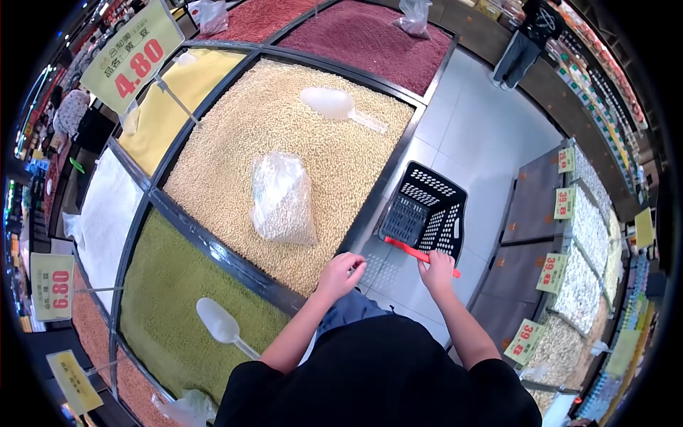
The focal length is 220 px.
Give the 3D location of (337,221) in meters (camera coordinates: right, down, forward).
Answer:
(-0.009, 0.000, 0.632)

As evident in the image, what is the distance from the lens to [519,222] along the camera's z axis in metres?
1.152

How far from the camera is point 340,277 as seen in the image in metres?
0.501

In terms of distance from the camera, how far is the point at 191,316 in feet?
1.791

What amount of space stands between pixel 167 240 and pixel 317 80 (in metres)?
0.805

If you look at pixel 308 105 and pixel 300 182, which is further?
pixel 308 105

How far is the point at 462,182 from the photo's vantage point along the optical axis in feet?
4.869

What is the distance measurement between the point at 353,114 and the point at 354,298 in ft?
2.054

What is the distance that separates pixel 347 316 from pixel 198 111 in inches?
36.65

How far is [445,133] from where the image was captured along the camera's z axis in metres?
1.499

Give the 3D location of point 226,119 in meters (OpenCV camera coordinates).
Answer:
(-0.412, -0.370, 0.652)

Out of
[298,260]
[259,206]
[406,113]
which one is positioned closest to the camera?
[259,206]

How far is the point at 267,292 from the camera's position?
58.1 cm

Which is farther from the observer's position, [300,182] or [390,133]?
[390,133]

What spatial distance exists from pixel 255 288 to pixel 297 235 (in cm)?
20.6

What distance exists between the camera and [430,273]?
0.583 m

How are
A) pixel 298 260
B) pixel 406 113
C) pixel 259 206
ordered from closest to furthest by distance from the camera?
pixel 259 206 → pixel 298 260 → pixel 406 113

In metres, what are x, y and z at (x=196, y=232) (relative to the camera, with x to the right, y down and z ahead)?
(-0.465, 0.033, 0.600)

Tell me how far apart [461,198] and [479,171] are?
740 mm

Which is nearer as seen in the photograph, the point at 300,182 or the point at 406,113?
the point at 300,182

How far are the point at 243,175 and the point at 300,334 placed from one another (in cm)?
49.8

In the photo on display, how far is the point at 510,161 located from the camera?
4.623 feet

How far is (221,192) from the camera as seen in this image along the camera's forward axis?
2.149ft
